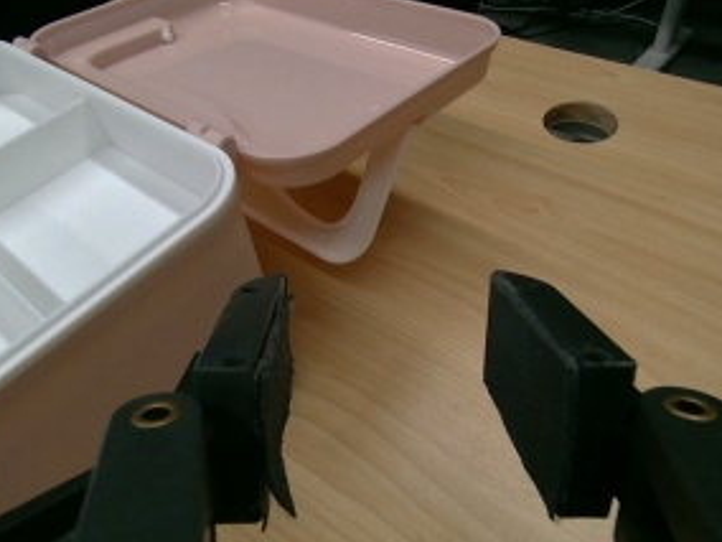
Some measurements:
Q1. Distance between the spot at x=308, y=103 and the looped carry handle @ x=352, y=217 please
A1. ~2.6 inches.

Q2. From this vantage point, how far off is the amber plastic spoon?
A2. I can't see the amber plastic spoon here.

